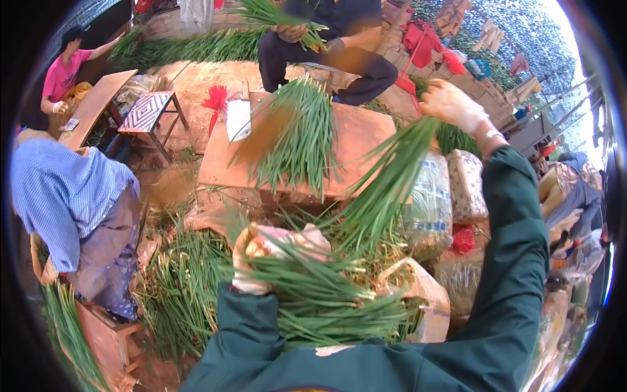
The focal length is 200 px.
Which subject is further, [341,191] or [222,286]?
[341,191]

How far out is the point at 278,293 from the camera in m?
0.35

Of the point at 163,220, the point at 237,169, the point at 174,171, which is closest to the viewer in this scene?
the point at 237,169

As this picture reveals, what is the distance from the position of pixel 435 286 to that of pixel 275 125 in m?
0.76

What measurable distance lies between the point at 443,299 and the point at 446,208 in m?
0.50

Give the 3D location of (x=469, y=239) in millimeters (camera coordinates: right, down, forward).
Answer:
(1063, 307, 1063)

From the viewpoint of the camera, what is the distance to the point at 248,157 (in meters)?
0.55

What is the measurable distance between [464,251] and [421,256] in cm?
54.2

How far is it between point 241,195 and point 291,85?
559 mm

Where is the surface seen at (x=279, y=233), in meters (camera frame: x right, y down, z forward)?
(-0.083, 0.087, 0.442)

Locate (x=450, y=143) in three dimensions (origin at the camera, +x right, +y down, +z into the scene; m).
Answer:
(1.086, -0.414, 1.321)

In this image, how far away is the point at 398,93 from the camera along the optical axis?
1.48m

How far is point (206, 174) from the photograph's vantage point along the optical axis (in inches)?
20.16

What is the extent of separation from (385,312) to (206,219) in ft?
2.32

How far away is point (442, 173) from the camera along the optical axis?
0.97m

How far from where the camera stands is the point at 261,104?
0.61 metres

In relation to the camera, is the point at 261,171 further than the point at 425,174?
No

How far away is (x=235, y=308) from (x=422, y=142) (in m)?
0.47

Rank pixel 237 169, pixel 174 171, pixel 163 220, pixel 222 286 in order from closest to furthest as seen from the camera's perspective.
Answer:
pixel 222 286, pixel 237 169, pixel 163 220, pixel 174 171

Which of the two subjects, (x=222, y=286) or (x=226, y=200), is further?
(x=226, y=200)

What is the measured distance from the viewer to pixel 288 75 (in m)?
1.38

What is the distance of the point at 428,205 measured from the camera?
2.833 ft

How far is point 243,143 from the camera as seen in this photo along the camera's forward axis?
1.853ft
